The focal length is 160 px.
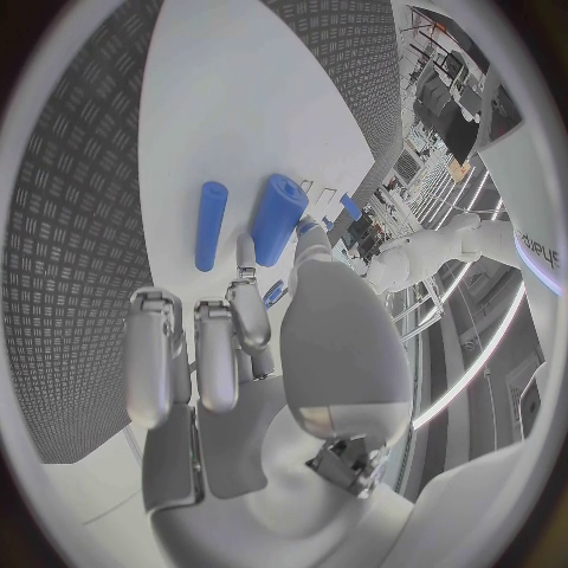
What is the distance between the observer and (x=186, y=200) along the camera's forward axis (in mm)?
73

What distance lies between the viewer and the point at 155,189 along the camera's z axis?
5.6 centimetres

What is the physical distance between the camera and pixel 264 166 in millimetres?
96

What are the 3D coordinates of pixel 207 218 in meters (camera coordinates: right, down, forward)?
(-0.037, -0.027, 0.076)

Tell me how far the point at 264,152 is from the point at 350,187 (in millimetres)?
247

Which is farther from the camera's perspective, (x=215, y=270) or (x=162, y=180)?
(x=215, y=270)

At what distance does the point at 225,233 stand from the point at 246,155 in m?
0.051

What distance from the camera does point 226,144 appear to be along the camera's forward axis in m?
0.067

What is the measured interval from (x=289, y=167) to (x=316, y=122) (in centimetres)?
3.6

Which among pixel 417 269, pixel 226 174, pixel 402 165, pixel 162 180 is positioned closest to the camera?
pixel 162 180

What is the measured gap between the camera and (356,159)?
19.4 cm

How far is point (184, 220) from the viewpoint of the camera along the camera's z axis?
8.0 centimetres

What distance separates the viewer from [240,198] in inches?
4.03

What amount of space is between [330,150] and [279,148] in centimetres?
7.5

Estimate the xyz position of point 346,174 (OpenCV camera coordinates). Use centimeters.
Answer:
(10.3, -13.3, 20.8)

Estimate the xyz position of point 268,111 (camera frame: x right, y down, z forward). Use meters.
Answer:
(-0.006, -0.075, 0.067)

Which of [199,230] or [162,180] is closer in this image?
[162,180]

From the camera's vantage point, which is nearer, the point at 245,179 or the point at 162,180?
the point at 162,180

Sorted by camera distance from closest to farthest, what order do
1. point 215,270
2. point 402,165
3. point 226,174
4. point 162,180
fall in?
point 162,180
point 226,174
point 215,270
point 402,165

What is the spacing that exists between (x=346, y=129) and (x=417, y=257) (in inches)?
13.68

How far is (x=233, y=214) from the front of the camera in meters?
0.109

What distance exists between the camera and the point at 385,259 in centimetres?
34.8
